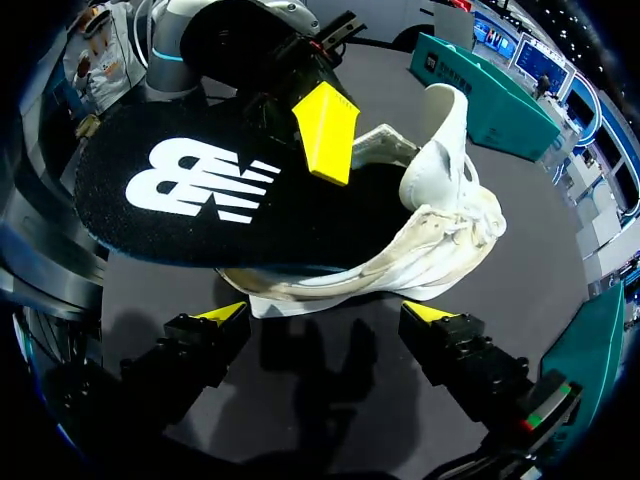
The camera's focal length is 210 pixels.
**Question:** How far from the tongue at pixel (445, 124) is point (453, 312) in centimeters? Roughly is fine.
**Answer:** 19cm

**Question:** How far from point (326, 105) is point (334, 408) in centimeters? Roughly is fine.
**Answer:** 22cm

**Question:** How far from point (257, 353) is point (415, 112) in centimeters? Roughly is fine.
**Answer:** 45cm

